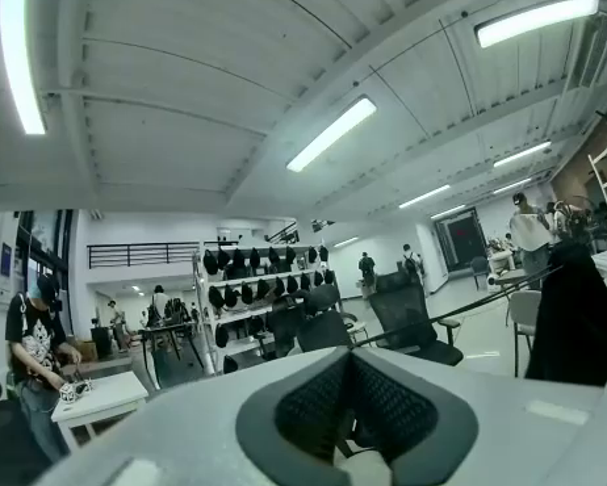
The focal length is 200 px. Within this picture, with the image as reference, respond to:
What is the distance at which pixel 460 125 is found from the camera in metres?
1.984

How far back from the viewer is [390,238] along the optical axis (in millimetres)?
4498

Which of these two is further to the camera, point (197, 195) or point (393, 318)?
point (197, 195)

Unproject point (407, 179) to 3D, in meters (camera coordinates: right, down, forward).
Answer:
(2.093, -1.344, 3.599)

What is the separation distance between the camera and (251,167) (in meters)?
2.411

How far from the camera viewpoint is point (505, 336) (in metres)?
1.386

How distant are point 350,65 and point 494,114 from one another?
86.23 inches

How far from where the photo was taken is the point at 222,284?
87.79 inches

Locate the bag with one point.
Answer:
(573,314)

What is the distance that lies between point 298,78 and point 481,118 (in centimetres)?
242.1

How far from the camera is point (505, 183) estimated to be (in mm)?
3105

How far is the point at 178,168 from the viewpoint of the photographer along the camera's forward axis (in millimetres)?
2344

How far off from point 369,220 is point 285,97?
3599 mm

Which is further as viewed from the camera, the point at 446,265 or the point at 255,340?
the point at 446,265

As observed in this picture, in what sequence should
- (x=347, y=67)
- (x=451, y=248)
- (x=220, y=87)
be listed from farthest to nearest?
(x=451, y=248), (x=220, y=87), (x=347, y=67)

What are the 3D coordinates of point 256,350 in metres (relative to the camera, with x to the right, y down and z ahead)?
(-0.613, 1.308, 2.296)

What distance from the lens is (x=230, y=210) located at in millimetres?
3275

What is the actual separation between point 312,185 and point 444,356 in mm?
3135
